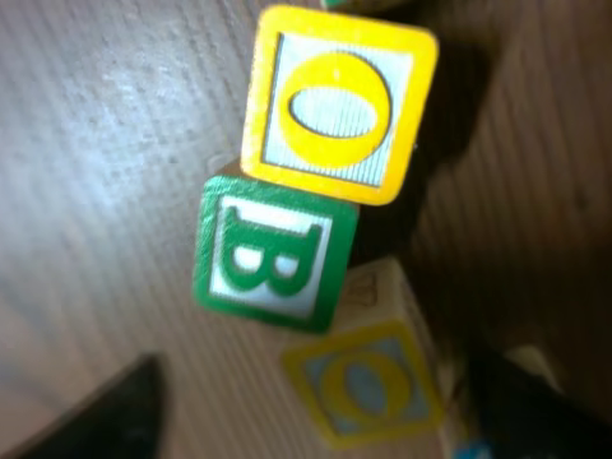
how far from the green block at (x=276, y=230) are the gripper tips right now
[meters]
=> 0.038
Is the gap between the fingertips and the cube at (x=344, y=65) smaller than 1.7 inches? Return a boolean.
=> false
